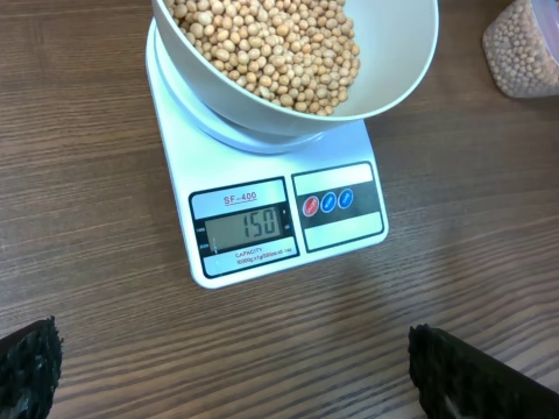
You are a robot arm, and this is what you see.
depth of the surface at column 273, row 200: 25.6 centimeters.
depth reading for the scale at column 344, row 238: 27.7 centimeters.
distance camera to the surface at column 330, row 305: 28.0 centimeters.
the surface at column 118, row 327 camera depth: 22.3 centimeters.
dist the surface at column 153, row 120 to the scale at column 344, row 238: 15.9 centimeters.
